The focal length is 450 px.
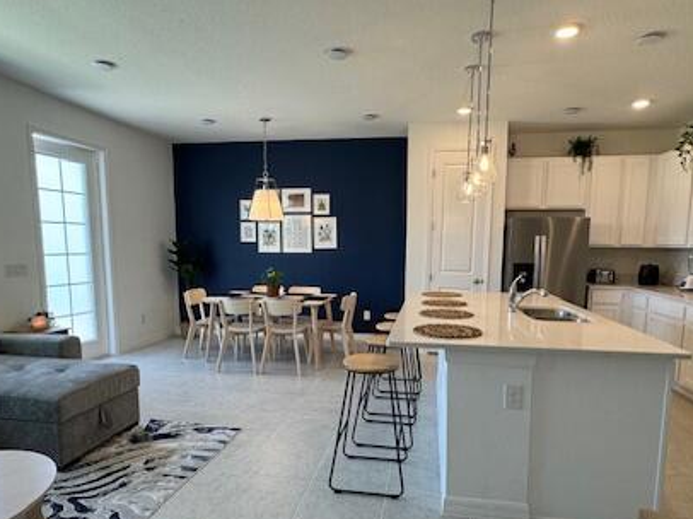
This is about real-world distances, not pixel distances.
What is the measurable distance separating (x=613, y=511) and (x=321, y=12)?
3.07 meters

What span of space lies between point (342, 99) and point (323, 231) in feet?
6.79

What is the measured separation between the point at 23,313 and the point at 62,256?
2.71ft

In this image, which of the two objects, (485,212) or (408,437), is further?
(485,212)

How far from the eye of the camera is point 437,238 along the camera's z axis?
5182 millimetres

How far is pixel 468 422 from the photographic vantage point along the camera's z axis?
205cm

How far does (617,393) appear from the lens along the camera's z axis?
195 centimetres

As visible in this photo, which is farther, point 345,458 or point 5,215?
point 5,215

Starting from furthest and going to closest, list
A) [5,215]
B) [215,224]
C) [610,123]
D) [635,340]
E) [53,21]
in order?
[215,224] → [610,123] → [5,215] → [53,21] → [635,340]

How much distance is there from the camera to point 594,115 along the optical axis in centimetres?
467

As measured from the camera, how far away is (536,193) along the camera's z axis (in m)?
5.10

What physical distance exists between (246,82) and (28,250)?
248 cm

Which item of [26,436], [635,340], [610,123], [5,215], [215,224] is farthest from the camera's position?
[215,224]

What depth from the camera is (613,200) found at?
4.91 m

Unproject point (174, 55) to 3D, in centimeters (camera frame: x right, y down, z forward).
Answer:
(-125, -147, 345)

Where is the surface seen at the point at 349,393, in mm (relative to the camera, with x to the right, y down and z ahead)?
(20, 846, 2717)

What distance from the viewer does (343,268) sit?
609cm

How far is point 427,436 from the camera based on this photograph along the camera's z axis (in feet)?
9.75

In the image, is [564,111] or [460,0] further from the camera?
[564,111]

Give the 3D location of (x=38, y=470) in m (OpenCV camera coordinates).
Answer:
(-1.23, 0.85, 1.75)

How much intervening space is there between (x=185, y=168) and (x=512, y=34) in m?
4.83

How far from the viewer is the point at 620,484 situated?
76.6 inches

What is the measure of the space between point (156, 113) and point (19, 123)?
126 centimetres
